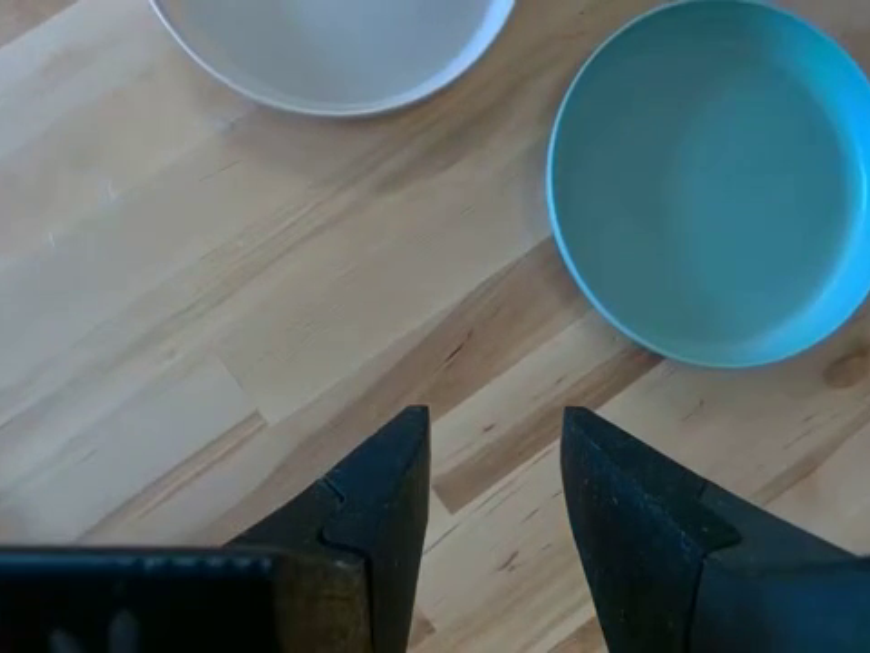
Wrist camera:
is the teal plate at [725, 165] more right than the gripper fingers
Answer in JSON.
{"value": true}

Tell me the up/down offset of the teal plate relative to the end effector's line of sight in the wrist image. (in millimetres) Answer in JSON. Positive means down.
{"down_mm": -32}

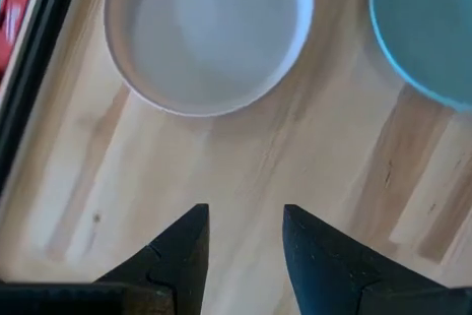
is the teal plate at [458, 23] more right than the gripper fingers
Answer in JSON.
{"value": true}

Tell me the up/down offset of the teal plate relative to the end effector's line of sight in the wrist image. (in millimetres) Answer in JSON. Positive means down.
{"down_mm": -70}

